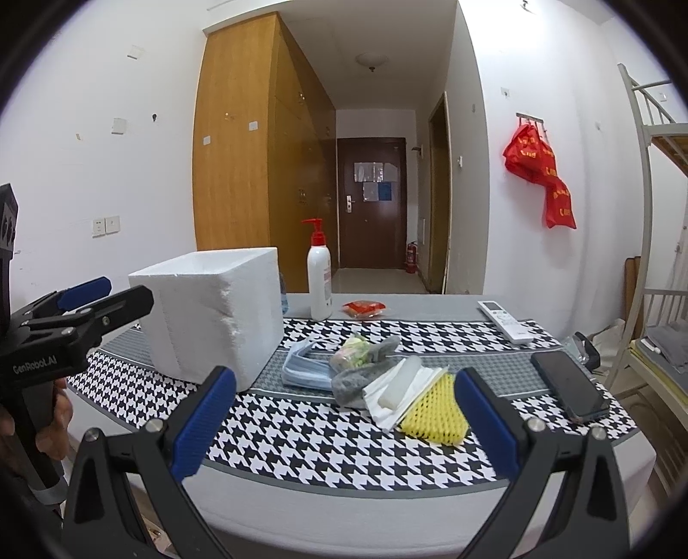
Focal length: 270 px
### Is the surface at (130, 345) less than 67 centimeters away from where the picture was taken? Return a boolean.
True

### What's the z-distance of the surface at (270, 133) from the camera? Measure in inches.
54.1

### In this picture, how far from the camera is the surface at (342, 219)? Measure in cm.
392.5

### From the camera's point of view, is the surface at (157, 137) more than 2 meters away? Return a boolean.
False

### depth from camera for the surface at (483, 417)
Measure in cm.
7.8

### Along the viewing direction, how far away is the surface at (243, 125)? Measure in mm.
1328

